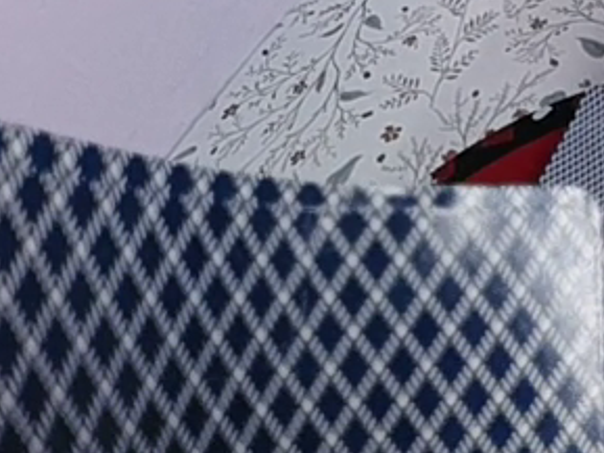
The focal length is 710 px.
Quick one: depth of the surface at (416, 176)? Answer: The surface at (416, 176) sits about 0.477 metres away.
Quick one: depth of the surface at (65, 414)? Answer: The surface at (65, 414) sits about 0.054 metres away.
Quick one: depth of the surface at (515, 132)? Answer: The surface at (515, 132) sits about 0.452 metres away.
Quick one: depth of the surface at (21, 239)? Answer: The surface at (21, 239) sits about 0.053 metres away.
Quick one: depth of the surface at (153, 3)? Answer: The surface at (153, 3) sits about 0.620 metres away.
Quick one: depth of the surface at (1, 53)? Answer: The surface at (1, 53) sits about 0.539 metres away.
